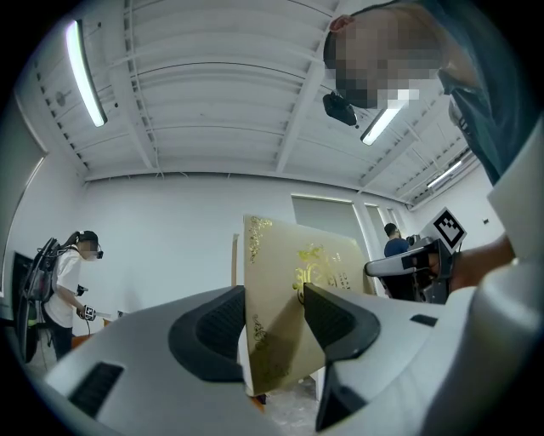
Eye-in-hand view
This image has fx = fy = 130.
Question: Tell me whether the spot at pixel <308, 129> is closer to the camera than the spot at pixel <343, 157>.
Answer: yes

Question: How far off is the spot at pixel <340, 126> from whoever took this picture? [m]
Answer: 1.35 metres

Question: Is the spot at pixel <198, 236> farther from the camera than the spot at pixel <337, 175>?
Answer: no

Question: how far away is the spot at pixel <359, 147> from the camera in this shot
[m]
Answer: 1.65 metres

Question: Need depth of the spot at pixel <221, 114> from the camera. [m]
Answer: 1.14 metres

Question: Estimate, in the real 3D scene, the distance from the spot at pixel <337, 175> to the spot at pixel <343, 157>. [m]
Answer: 0.43 metres

